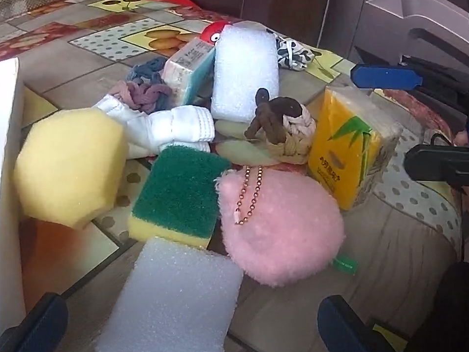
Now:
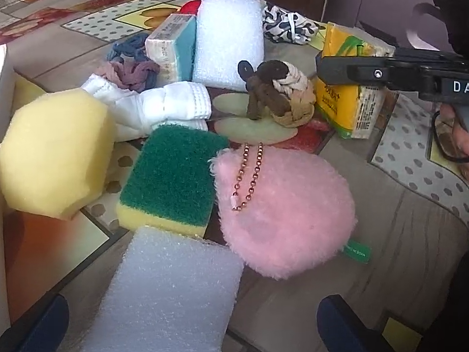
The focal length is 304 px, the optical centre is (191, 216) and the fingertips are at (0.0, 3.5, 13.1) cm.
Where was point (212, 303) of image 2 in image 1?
[216, 306]
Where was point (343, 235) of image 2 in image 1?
[333, 249]
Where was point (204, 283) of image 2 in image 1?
[209, 288]
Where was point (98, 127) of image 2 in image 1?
[114, 145]
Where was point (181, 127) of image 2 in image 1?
[188, 149]
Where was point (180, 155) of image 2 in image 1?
[187, 174]
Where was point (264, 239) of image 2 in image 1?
[262, 250]
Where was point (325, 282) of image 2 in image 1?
[317, 291]
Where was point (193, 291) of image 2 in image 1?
[199, 295]
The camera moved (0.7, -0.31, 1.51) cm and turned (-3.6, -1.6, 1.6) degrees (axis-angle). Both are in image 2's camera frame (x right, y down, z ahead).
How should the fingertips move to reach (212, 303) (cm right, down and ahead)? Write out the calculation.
Match in image 1: (216, 306)
Lens distortion: small
Without the rotation = (216, 306) rotated by (3.6, 1.6, -1.6) degrees = (226, 285)
Shift in y = 285 - 303 = -18 px
Pixels from centre = 285 - 216 = 69 px
Depth = (focal length × move down - pixels from centre × move ahead) / shift = (304 × (-0.31) - 69 × 1.51) / (-18) = (-94.24 - 104.19) / (-18) = -198.43 / (-18) = 11.0 cm
Right of the camera ≈ 0.8 cm
Down from the camera ≈ 3.3 cm
Offset = (right, down, depth) - fingertips = (0.8, 3.3, 11.0) - (0.0, 3.5, 13.1) = (0.8, -0.2, -2.1) cm
Between the fingers? yes
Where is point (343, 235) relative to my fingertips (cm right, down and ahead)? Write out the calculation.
Match in image 1: (333, 249)
Lens distortion: too large to triangulate
Depth by eye ≈ 12.1 cm
Right of the camera ≈ 6.6 cm
Down from the camera ≈ 0.9 cm
Offset = (right, down, depth) - fingertips = (6.6, 0.9, 12.1) - (0.0, 3.5, 13.1) = (6.6, -2.6, -1.0) cm
Between the fingers? no
